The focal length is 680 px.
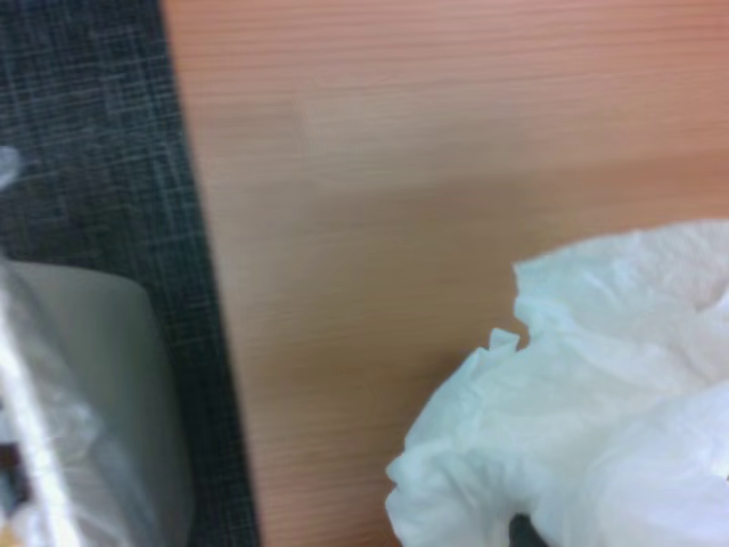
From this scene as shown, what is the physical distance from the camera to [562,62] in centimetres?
26.0

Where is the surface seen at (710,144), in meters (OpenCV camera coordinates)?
(0.132, -0.052, 0.271)

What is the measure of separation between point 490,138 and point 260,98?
0.087 m

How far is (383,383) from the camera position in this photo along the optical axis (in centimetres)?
25.3

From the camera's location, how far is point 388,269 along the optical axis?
0.830 ft

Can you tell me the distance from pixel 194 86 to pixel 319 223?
0.065m

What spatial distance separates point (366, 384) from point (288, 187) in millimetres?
78

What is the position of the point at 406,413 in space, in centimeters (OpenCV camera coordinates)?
(1.2, 5.1, 25.4)

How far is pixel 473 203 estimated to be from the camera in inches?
10.13

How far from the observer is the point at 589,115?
0.263 metres

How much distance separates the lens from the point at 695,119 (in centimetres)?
26.9

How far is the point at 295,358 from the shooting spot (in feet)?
0.822

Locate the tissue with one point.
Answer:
[592, 399]

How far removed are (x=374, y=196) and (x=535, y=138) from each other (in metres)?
0.066

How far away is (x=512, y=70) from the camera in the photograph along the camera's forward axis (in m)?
0.259
